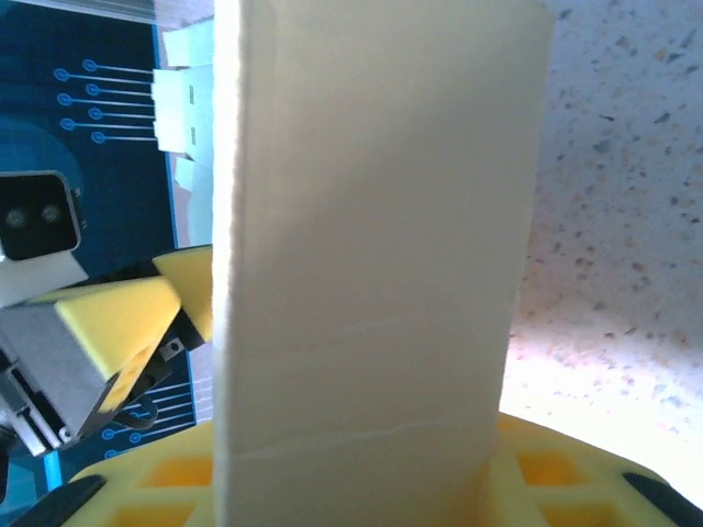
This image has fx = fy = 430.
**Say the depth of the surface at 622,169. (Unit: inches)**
~4.3 inches

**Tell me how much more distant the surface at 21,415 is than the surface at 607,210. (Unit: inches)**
~2.8 inches

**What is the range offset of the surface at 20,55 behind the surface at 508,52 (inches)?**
~22.5 inches

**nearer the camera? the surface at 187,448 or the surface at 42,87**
The surface at 187,448

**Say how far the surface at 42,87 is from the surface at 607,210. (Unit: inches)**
~31.2 inches

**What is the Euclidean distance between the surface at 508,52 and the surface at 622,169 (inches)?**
~3.0 inches

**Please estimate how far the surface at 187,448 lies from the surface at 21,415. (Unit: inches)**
~6.5 inches

